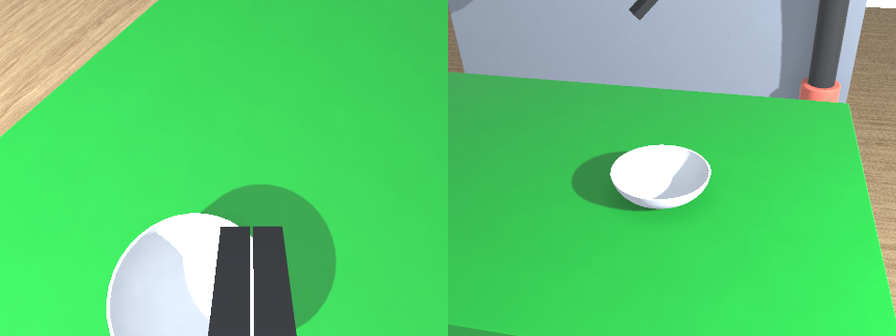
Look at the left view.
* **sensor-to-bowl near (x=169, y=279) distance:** 39.2 cm.
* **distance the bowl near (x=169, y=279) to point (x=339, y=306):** 19.2 cm.
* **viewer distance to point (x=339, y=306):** 38.1 cm.
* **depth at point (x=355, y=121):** 46.1 cm.
